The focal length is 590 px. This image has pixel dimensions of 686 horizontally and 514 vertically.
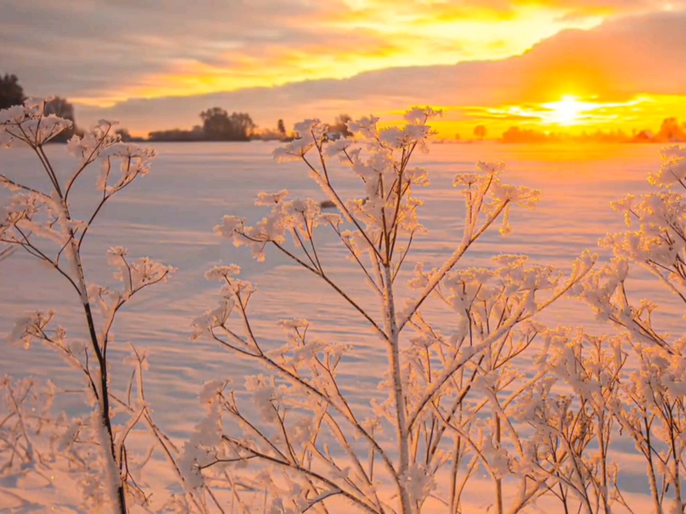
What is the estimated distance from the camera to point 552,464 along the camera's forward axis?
319 cm

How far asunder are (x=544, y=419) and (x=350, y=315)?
31.0ft

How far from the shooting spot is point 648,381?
2.96m

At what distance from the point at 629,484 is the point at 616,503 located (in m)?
0.45

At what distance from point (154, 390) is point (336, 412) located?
116 inches

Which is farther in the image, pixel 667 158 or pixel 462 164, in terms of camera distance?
pixel 462 164

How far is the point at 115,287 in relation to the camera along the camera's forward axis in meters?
14.9

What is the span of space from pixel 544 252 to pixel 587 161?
43937mm

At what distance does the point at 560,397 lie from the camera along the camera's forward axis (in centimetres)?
311

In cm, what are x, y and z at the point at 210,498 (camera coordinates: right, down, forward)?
(-134, 245, 603)

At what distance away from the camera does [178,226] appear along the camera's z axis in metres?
24.7

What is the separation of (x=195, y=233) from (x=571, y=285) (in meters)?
21.7

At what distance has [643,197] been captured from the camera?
3061 mm

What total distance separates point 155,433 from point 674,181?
3.02m

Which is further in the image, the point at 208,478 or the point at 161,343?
the point at 161,343

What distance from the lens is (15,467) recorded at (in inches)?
261

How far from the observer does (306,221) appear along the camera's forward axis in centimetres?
251

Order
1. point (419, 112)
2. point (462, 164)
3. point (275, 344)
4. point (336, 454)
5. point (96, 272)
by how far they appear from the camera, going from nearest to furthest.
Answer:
point (419, 112), point (336, 454), point (275, 344), point (96, 272), point (462, 164)

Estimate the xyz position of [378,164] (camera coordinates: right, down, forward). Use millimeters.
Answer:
(133, -349, 2228)

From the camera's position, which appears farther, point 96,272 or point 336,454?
point 96,272

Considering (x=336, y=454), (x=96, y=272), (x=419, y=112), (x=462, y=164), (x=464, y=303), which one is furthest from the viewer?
(x=462, y=164)

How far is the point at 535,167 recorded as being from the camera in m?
51.1

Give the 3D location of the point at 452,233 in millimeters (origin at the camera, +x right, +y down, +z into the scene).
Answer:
(3909, -828, 20972)
